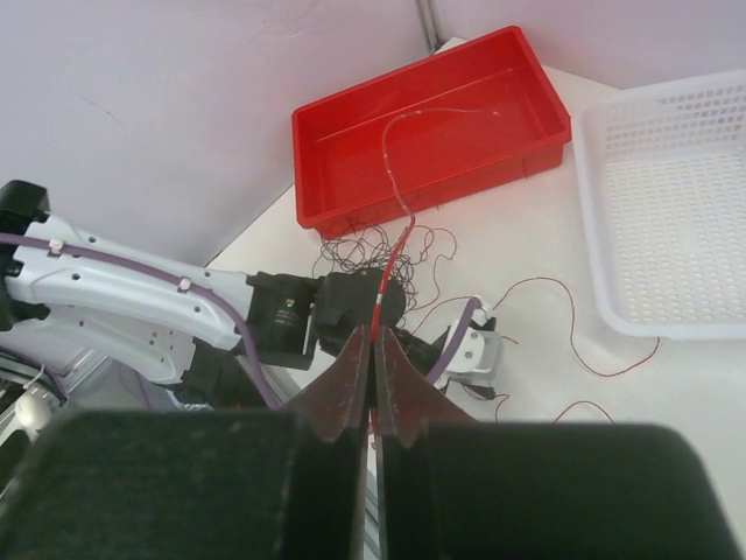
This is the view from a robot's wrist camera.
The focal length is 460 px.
1. Identify the one closer to the camera: the white basket or the red tray.
A: the white basket B: the red tray
A: the white basket
2. Roughly how far is the white basket at pixel (659, 148) from the red tray at pixel (447, 154) in the actual scene?
A: 32 cm B: 54 cm C: 152 cm D: 90 cm
A: 32 cm
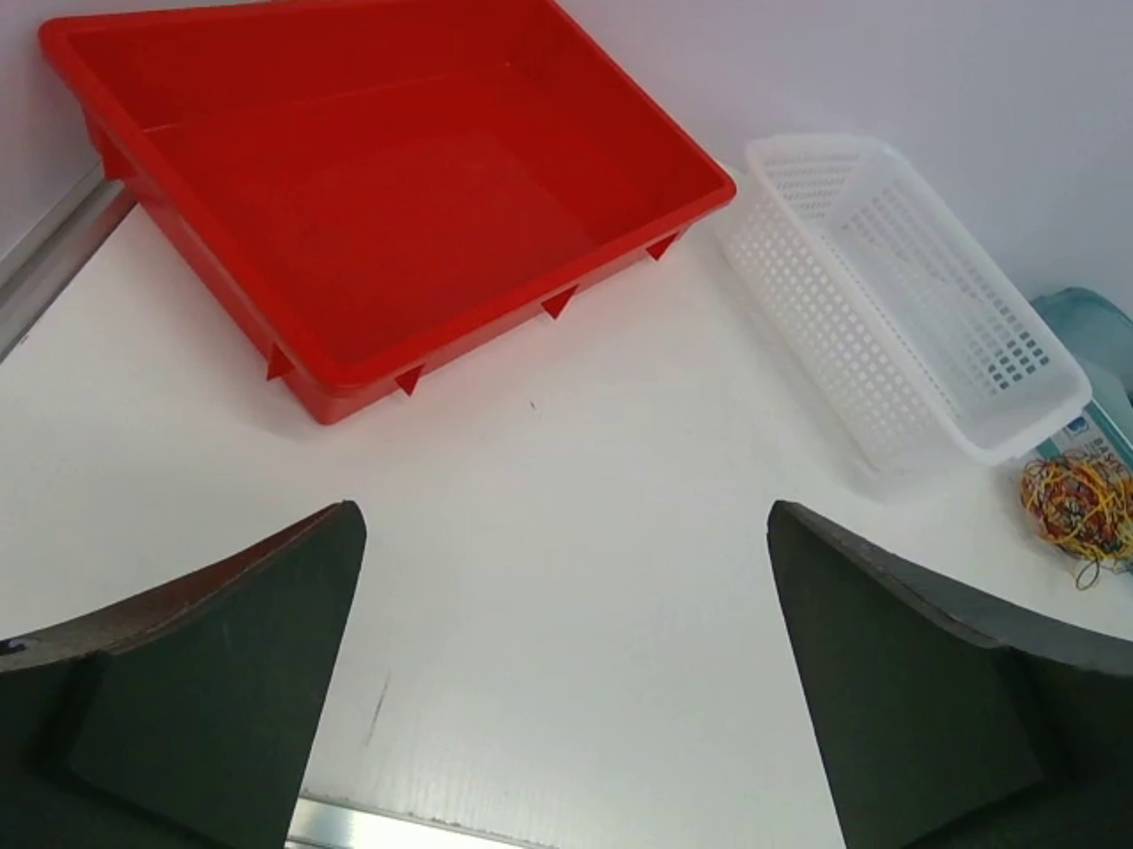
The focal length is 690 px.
3. Identify the one closer to the camera: the red tray or the white basket.
A: the white basket B: the red tray
B: the red tray
4. Roughly how far is the red tray at pixel (392, 177) from the white basket at pixel (923, 345) in the actual scene?
A: 58 cm B: 31 cm C: 16 cm D: 110 cm
A: 58 cm
